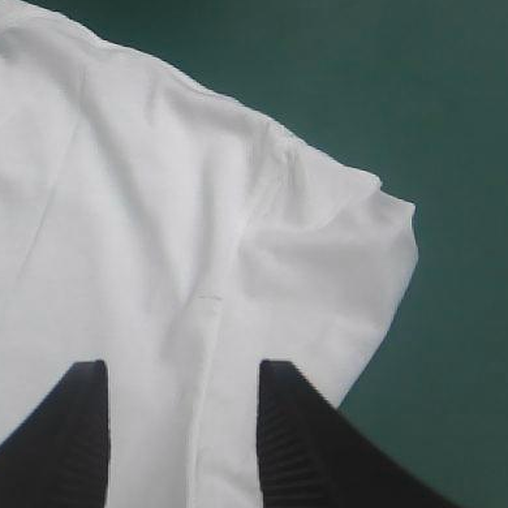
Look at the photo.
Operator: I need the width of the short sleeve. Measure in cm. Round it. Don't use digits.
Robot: nine centimetres
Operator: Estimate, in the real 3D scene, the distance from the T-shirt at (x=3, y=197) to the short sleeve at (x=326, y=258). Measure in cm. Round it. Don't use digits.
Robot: eighteen centimetres
